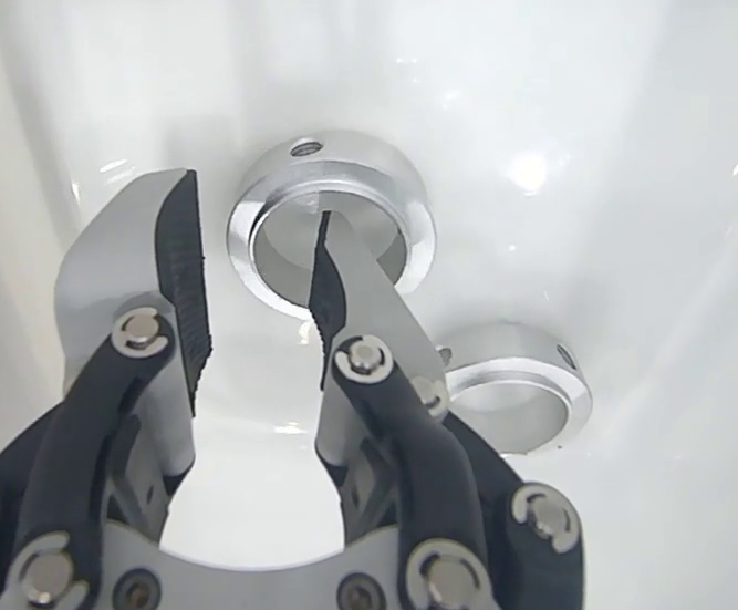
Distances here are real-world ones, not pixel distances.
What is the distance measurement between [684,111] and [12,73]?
0.15m

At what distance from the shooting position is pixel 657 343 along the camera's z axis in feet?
0.57

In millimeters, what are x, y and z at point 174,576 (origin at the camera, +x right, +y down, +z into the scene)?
(-22, 32, 62)

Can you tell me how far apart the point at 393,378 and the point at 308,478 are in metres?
0.14

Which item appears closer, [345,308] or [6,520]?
[6,520]

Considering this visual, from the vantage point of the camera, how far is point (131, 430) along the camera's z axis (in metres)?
0.08

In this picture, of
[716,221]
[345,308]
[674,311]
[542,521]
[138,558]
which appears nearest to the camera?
[138,558]

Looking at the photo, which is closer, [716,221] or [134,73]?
[134,73]

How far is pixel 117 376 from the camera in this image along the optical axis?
0.08 metres

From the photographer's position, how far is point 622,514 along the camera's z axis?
238mm

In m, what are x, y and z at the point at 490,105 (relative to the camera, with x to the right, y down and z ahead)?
(0.027, -0.043, 0.119)

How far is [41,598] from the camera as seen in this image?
0.06 metres

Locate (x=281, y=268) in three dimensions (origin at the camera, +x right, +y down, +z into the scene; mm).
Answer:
(-22, -9, 137)

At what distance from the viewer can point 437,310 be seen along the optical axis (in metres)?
0.16

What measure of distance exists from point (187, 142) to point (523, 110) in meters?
0.08

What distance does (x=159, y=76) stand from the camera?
4.18 inches

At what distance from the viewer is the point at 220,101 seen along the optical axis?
0.11 metres

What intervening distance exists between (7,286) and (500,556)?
5.78 inches

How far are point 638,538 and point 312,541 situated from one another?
0.14m

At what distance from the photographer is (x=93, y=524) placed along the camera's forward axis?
0.208ft

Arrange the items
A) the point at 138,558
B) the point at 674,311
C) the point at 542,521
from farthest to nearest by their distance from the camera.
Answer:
1. the point at 674,311
2. the point at 542,521
3. the point at 138,558

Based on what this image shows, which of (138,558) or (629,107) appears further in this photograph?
(629,107)
